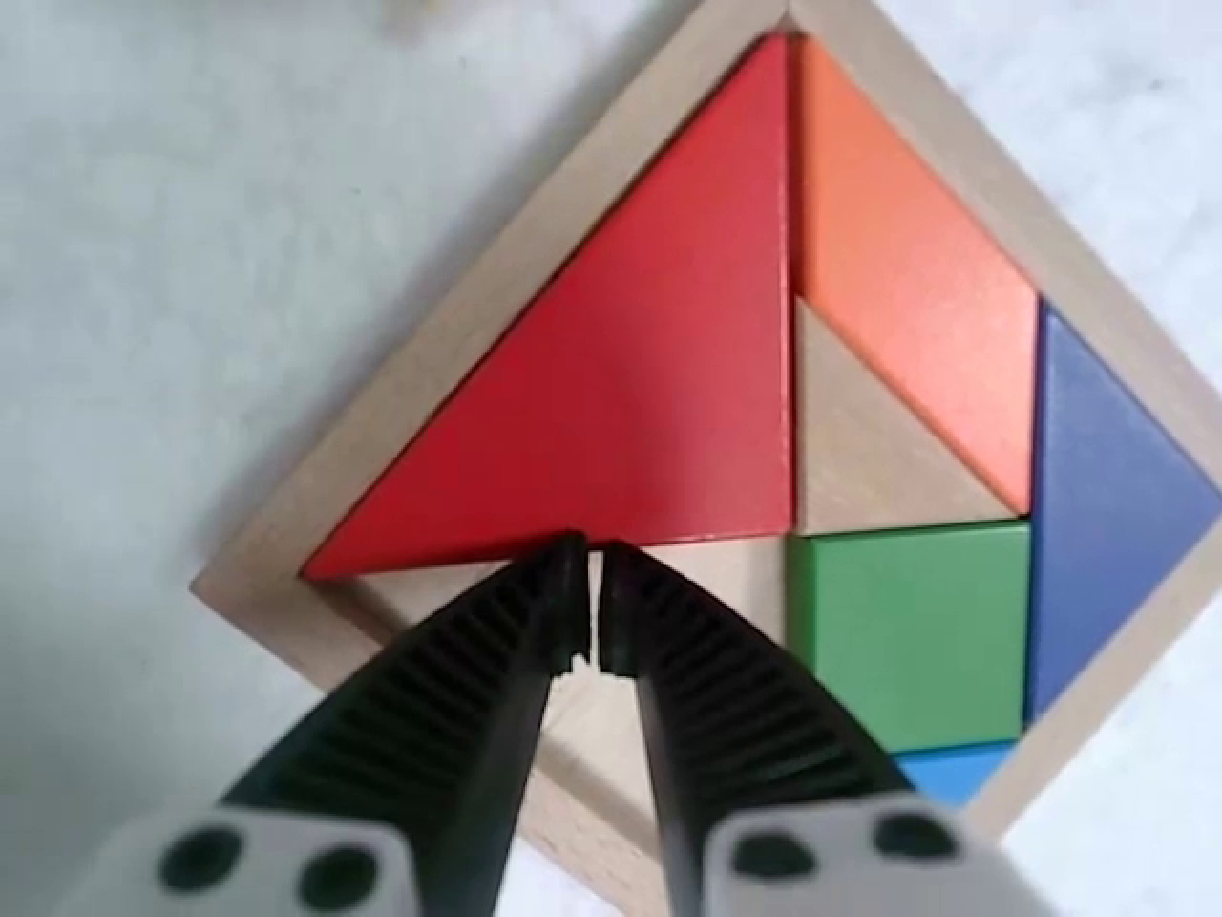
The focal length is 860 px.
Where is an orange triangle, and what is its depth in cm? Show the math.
Pixel: (898, 287)
Endpoints: (845, 339), (976, 220)
Size in the image = sqrt((976 - 845)^2 + (339 - 220)^2) = 177 px
Real size ≈ 2.5 cm
Distance from the camera = focal length * real size / size in the image = 860 * 2.5 / 177 = 12.1 cm
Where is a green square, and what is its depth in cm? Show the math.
Pixel: (907, 633)
Endpoints: (903, 530), (920, 751)
Size in the image = sqrt((920 - 903)^2 + (751 - 530)^2) = 222 px
Real size ≈ 3.5 cm
Distance from the camera = focal length * real size / size in the image = 860 * 3.5 / 222 = 13.6 cm
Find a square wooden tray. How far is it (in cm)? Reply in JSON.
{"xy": [251, 566], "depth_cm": 11.7}
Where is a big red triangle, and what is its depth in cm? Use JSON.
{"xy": [631, 402], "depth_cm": 12.0}
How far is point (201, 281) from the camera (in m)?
0.118
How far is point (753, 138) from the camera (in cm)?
11.7
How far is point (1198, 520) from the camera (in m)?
0.135
